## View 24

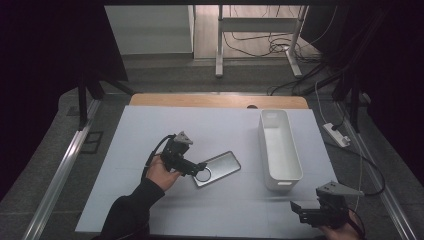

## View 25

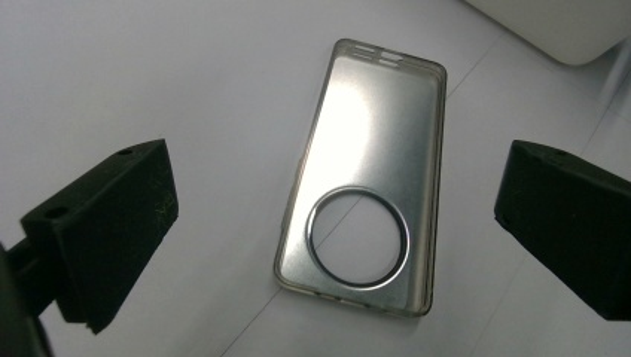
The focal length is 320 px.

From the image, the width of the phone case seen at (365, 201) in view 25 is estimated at 8.3 cm.
